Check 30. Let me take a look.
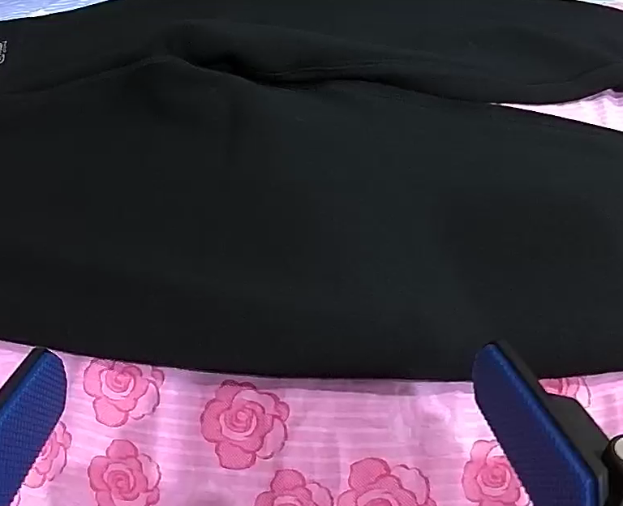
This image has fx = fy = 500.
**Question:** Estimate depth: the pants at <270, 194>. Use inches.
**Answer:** 10.2

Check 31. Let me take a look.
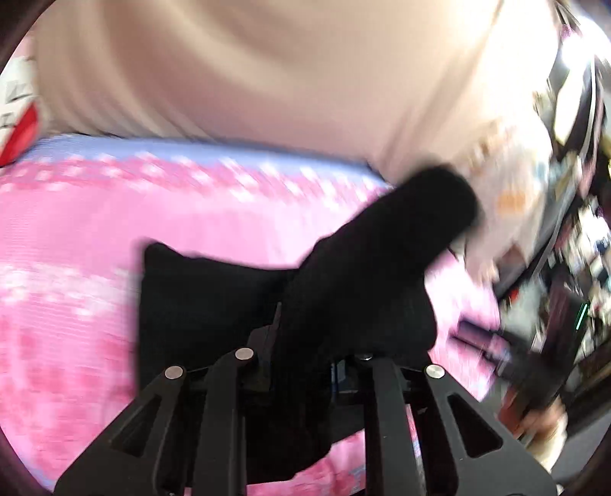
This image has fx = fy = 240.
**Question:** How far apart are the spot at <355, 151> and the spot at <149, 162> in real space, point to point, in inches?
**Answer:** 20.5

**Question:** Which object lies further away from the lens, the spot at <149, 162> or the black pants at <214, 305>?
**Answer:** spot at <149, 162>

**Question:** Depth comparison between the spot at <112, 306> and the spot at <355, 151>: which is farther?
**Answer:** spot at <355, 151>

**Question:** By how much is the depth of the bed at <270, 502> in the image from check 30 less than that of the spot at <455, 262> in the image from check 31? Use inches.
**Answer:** 15.9

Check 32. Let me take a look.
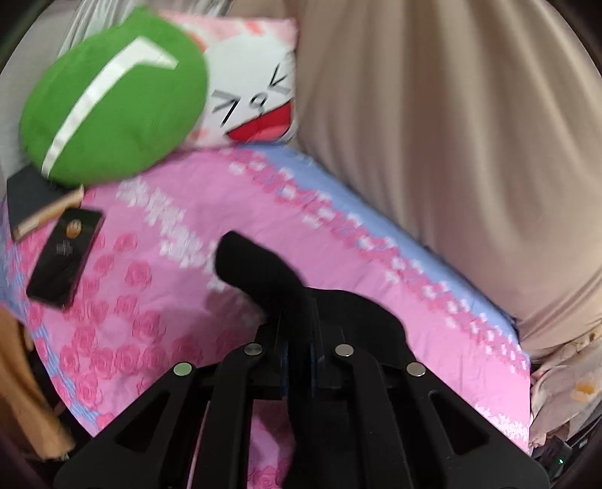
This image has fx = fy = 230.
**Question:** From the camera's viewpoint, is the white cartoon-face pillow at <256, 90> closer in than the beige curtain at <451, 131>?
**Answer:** No.

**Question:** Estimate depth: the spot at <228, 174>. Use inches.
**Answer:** 17.6

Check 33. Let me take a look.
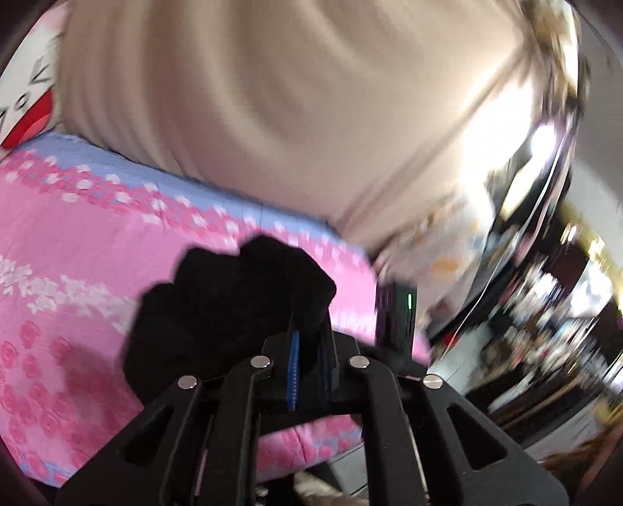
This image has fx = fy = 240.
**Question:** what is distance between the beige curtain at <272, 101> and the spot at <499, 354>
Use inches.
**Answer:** 189.5

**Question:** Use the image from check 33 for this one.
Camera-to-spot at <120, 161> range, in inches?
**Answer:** 17.1

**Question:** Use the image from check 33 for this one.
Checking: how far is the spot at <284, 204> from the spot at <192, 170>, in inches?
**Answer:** 12.0

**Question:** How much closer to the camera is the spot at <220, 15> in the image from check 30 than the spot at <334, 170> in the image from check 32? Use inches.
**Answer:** 9.1

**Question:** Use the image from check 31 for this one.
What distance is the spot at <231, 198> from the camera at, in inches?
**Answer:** 15.7

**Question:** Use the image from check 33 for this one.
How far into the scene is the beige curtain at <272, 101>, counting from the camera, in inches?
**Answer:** 16.5

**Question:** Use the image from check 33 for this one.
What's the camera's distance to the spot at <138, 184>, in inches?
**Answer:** 17.3

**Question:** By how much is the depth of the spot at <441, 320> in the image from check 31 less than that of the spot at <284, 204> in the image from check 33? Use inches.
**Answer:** 14.1

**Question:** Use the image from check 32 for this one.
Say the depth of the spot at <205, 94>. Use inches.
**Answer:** 13.3

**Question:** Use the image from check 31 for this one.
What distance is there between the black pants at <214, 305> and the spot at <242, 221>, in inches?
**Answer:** 7.5

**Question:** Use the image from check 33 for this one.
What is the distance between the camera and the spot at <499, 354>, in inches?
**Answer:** 118.2

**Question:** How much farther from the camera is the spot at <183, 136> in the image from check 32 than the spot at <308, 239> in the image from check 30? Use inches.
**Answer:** 4.3

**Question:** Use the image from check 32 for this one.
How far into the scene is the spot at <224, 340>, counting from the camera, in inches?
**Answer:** 9.1

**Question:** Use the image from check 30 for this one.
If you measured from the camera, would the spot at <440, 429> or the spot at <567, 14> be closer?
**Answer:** spot at <440, 429>

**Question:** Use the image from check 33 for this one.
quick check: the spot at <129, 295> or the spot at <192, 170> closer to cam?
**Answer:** spot at <129, 295>

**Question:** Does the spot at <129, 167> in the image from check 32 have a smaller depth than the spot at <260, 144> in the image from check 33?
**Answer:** Yes.

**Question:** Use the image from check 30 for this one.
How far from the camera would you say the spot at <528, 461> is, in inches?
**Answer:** 3.5

